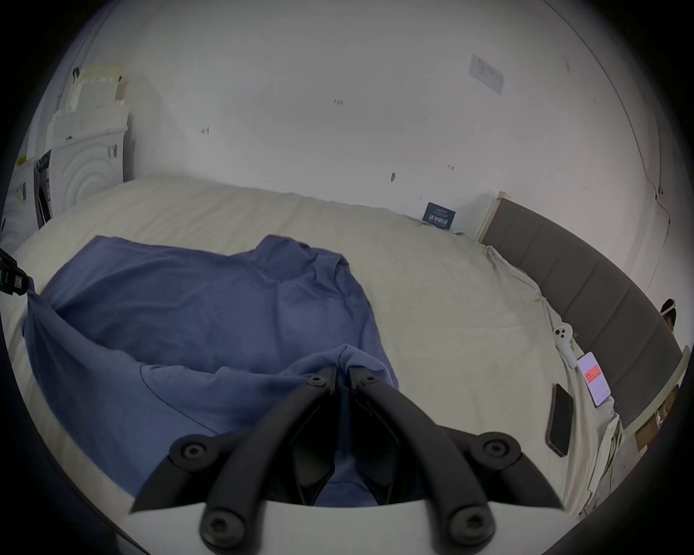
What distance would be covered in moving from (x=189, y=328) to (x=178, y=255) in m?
0.168

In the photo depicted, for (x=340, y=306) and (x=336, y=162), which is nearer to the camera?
(x=340, y=306)

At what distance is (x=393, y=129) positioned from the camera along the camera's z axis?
761mm

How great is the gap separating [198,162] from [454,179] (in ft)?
4.320

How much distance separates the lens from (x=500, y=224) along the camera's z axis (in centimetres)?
82.8

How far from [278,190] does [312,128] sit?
1.091 ft

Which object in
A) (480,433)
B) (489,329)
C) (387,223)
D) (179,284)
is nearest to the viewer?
(480,433)

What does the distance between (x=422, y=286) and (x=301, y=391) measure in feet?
1.223

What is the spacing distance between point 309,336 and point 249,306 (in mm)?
89

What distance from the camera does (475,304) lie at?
0.403 m

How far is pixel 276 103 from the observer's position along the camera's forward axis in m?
0.665

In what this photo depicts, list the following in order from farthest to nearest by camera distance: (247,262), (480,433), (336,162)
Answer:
(336,162), (247,262), (480,433)

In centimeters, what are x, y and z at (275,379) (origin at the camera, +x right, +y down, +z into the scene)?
(-5.2, 7.3, 13.2)

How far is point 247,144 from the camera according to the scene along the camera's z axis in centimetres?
75.8

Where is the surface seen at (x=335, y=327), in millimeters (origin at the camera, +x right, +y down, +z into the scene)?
(-15, 62, 252)

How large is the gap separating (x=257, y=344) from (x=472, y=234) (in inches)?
48.53

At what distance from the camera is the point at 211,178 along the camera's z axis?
2.700 feet

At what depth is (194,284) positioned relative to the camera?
241 millimetres

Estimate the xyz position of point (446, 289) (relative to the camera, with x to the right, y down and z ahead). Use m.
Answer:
(0.219, 0.025, 0.421)

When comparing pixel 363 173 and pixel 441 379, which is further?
pixel 363 173

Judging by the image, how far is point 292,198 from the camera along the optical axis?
29.26 inches

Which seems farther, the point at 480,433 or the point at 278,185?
the point at 278,185

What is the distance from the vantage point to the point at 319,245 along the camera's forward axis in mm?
442
